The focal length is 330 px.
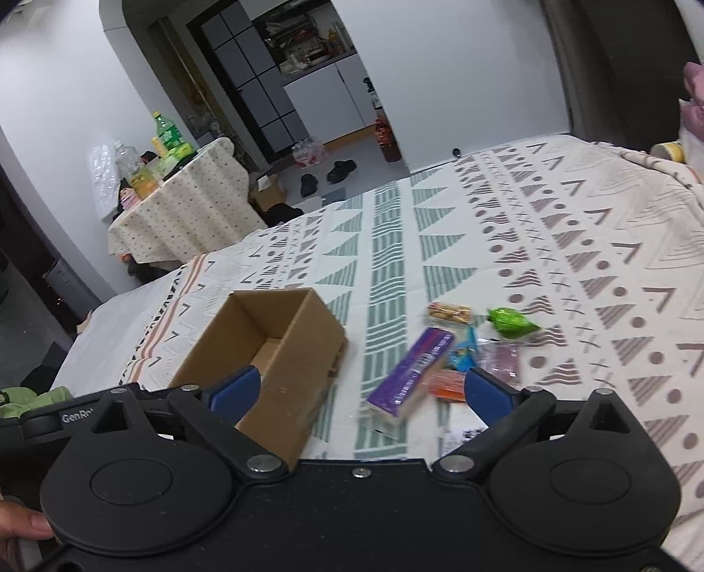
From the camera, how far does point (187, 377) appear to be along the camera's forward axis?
357mm

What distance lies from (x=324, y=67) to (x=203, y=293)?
234.9cm

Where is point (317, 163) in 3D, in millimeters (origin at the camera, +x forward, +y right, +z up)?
(2553, -360, 1035)

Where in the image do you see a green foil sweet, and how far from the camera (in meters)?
(511, 324), 0.293 meters

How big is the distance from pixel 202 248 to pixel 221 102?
272.7cm

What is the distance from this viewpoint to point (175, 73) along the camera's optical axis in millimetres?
2426

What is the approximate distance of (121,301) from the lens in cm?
102.5

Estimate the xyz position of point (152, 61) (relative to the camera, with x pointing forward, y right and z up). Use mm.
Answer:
(2136, -2040, 2236)

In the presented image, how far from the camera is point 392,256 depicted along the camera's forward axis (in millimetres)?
511

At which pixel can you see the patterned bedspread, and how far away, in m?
(572, 273), 0.330 m

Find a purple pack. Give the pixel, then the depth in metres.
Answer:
(414, 374), 0.301 metres

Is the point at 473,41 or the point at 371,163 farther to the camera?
the point at 371,163

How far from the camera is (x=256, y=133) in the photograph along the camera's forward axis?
311.5 centimetres

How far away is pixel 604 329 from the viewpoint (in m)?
0.262

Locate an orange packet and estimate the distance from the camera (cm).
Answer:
(449, 386), 27.5 cm

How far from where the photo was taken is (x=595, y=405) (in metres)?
0.068

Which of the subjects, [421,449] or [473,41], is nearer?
[421,449]

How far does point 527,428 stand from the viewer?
6.7 cm

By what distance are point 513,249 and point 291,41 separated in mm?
3104

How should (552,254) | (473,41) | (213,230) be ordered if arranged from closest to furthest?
(552,254) → (213,230) → (473,41)

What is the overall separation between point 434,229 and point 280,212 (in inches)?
56.33
